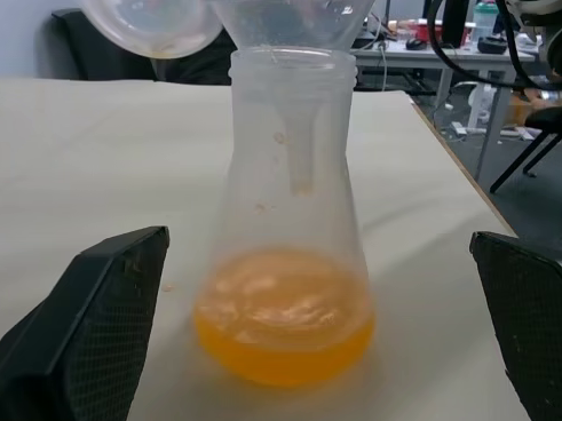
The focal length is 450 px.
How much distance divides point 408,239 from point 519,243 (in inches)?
8.86

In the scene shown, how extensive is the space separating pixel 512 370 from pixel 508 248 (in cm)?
2.3

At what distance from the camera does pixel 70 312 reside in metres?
0.06

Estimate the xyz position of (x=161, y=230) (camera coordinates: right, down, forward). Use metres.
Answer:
(-0.027, 0.005, 0.101)

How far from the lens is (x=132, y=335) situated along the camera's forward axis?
0.251 ft

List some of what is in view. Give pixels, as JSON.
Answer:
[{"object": "funnel", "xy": [295, 18]}, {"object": "bottle", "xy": [287, 227]}, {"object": "orange liquid", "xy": [283, 325]}]

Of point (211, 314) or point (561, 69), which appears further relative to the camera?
point (561, 69)

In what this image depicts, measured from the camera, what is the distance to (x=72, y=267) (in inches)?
2.96

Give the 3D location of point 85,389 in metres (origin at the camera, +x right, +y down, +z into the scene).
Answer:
(-0.027, 0.025, 0.061)

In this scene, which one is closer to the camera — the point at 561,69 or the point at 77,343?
the point at 77,343

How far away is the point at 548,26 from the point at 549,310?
0.32 meters

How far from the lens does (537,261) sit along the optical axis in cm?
7.5

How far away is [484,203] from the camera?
35.7cm

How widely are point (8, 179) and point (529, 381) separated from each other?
41.6 cm

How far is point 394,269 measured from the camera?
27.5 cm

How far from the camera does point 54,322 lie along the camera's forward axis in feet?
0.20

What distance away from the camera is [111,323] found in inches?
2.71

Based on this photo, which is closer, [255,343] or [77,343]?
[77,343]
